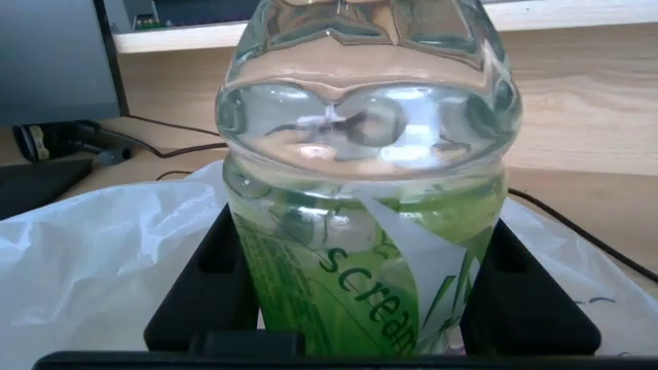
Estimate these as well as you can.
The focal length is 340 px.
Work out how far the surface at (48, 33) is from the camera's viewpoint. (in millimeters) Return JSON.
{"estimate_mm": 306}

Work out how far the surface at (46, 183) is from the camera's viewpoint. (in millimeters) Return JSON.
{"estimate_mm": 431}

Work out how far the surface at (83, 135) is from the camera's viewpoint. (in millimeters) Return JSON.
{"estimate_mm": 533}

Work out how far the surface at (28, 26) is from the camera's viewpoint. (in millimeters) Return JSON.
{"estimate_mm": 302}

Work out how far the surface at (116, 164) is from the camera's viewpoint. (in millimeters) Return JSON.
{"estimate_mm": 493}

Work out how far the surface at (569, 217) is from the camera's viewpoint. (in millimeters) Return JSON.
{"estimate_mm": 332}

